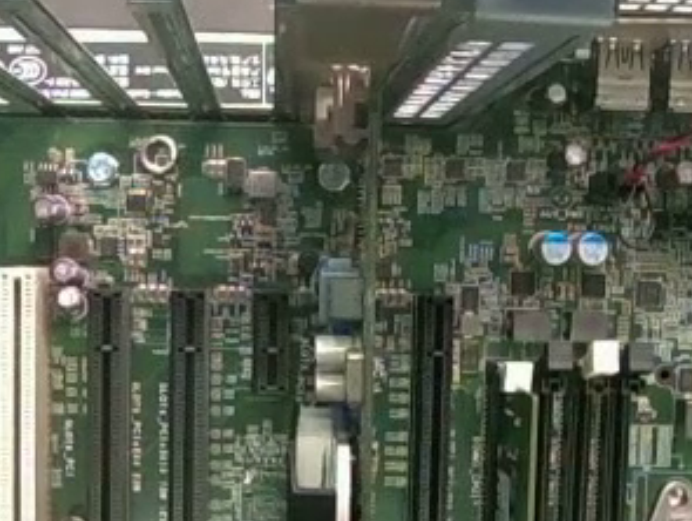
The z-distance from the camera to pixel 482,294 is 9.5 inches.
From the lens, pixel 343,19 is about 5.3 inches away.
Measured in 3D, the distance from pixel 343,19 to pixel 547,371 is 4.8 inches.
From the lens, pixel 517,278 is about 9.4 inches away.
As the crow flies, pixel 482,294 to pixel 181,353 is 3.1 inches.
